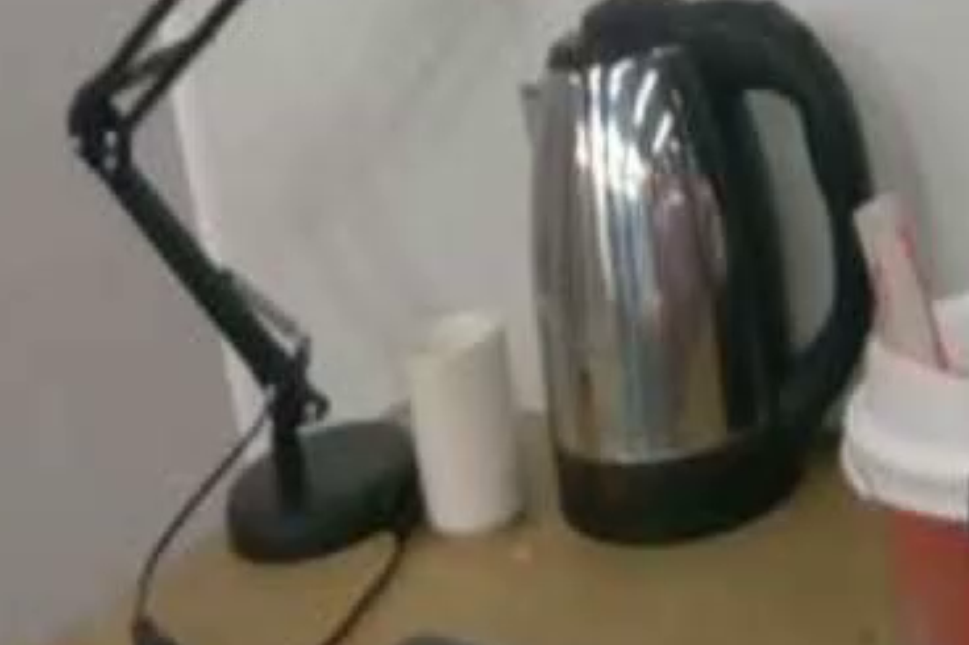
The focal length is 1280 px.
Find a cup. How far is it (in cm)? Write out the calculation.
Location: (456, 367)
Edges: (412, 429), (514, 417)
Apparent size = √((514 - 412)² + (429 - 417)²) = 103 px
Actual size ≈ 6.5 cm
Depth = focal length × actual size / apparent size = 1280 × 6.5 / 103 = 80.8 cm
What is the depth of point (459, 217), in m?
1.040
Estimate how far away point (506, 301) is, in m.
1.029
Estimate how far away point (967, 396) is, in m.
0.309
